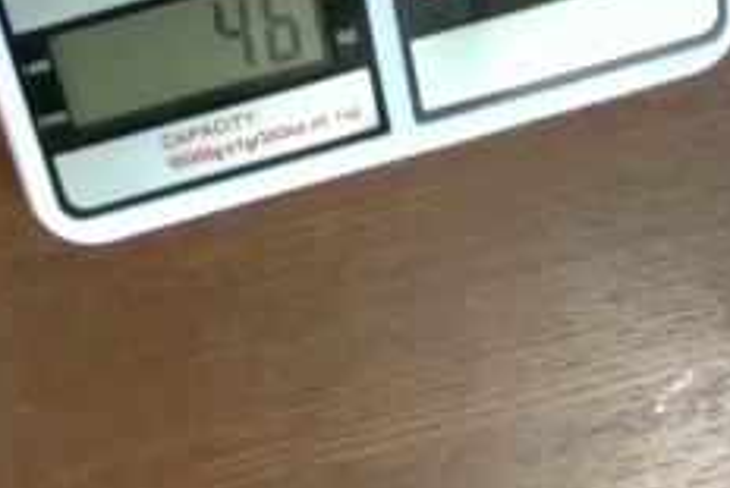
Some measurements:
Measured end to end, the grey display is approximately 5.1 centimetres.
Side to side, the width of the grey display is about 1.9 centimetres.
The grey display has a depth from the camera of 19.7 centimetres.
